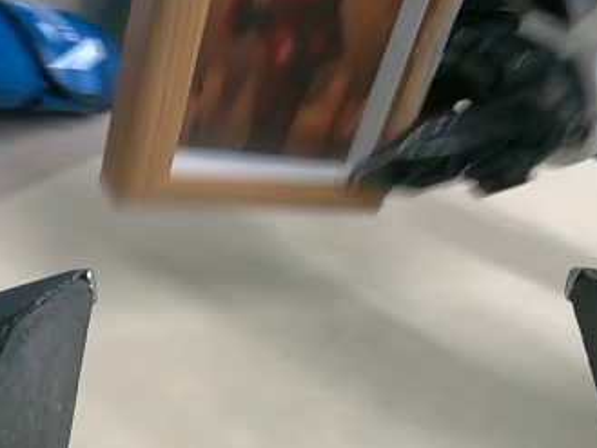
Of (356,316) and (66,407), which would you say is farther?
(356,316)

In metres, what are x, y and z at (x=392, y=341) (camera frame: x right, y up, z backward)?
(0.045, -0.057, -0.342)

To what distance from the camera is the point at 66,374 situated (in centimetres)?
9.2

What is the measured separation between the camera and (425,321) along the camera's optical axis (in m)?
0.36

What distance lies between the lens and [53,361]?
0.283 ft

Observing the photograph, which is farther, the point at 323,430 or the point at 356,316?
the point at 356,316

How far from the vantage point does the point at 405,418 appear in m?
0.30

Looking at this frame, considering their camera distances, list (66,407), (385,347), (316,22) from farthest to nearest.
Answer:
(385,347) → (316,22) → (66,407)

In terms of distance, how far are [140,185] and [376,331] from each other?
0.488ft

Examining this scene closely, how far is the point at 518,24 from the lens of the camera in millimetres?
310

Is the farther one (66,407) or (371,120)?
(371,120)

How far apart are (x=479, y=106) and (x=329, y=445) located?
0.508ft

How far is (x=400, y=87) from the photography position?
29.8cm

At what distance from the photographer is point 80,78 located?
420 mm

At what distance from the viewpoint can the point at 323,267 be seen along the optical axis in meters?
0.38

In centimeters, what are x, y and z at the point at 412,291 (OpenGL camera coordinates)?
(6.1, -3.6, -38.5)

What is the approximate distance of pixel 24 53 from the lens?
389mm

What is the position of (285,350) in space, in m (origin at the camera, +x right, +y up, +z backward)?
(-0.006, -0.056, -0.315)

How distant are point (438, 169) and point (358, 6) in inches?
3.02

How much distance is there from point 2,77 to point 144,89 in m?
0.17

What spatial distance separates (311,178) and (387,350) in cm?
9.4

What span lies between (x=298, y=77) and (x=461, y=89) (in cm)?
8.6

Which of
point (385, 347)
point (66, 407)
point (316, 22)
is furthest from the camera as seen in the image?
point (385, 347)
